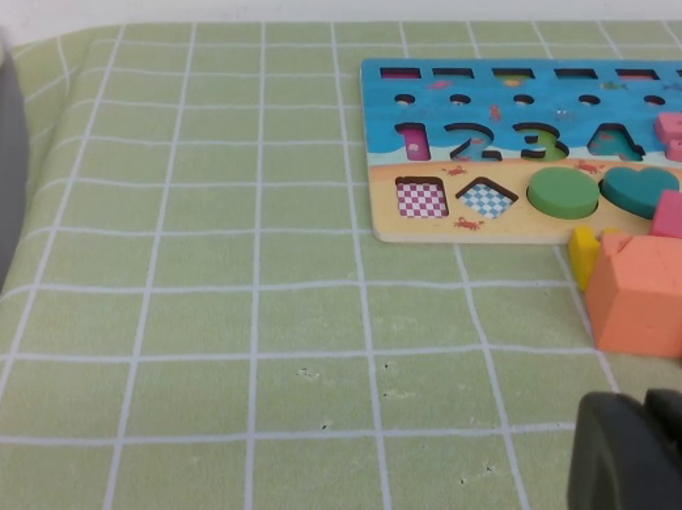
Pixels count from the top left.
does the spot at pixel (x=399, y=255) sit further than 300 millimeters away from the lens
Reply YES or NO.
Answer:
YES
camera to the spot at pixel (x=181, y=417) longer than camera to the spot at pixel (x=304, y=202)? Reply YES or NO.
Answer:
NO
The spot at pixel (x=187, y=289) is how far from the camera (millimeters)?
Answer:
374 millimeters
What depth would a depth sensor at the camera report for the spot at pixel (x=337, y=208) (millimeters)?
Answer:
426 millimeters
